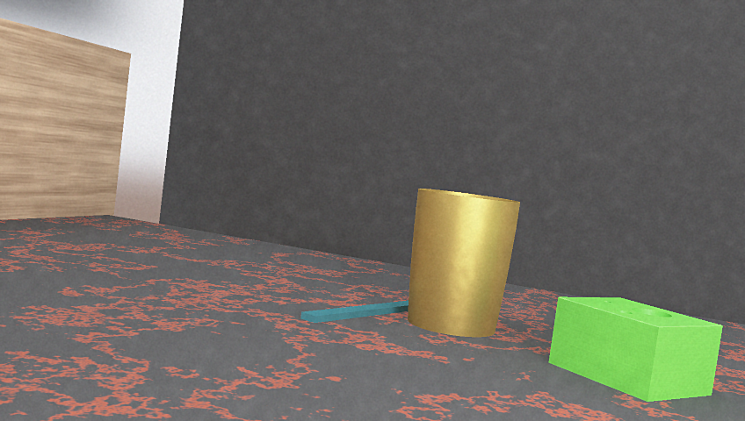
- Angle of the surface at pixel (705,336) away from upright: 0 deg
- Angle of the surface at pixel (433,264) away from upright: 3 deg
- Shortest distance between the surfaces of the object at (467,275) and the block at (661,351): 6 cm
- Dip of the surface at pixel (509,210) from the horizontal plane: 89 deg
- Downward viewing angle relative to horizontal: 4 deg
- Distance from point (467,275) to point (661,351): 15 cm
